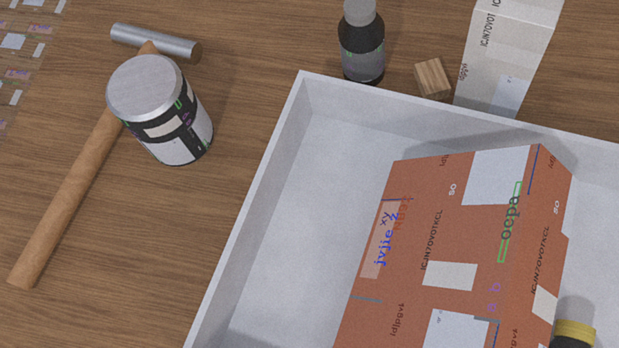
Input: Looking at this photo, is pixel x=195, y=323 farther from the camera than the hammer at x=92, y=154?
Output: no
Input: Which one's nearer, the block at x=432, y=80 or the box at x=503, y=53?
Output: the box
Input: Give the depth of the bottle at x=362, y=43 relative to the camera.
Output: 51.7 cm
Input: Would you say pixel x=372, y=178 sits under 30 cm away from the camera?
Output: no
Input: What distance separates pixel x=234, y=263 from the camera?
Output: 47.3 cm
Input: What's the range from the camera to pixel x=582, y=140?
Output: 45.5 cm
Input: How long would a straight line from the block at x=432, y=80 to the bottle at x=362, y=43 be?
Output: 9.5 cm
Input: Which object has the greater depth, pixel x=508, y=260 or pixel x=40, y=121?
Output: pixel x=40, y=121
